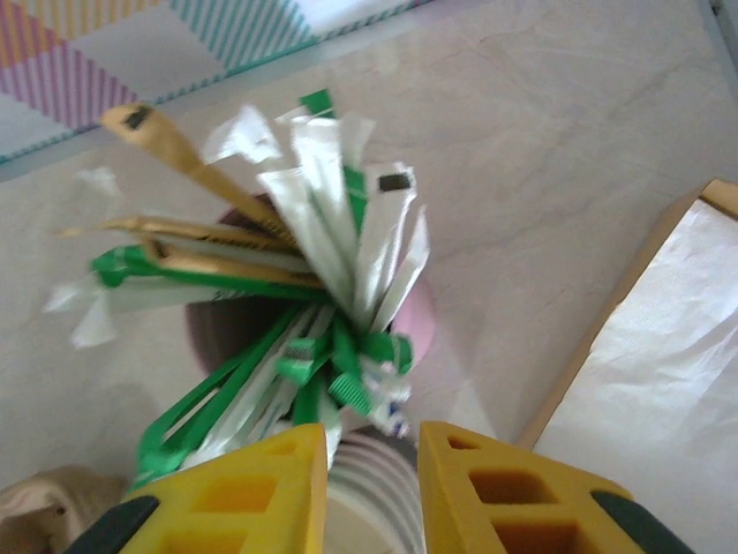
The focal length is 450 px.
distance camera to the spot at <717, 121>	310 millimetres
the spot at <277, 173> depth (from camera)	148 millimetres
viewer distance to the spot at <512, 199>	334 millimetres
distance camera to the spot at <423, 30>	366 millimetres
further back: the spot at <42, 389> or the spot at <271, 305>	the spot at <42, 389>
